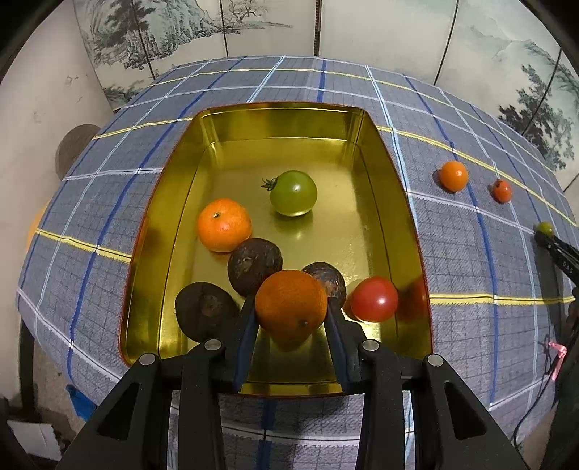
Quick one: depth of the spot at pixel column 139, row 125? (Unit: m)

about 0.274m

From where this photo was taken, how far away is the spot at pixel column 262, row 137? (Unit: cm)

about 22.7cm

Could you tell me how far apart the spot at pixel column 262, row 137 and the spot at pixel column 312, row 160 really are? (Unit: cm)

about 6.5cm

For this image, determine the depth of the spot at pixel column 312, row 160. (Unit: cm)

about 21.4cm

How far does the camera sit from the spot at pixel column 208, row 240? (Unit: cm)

about 14.7cm

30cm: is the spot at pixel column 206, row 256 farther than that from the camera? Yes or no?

no

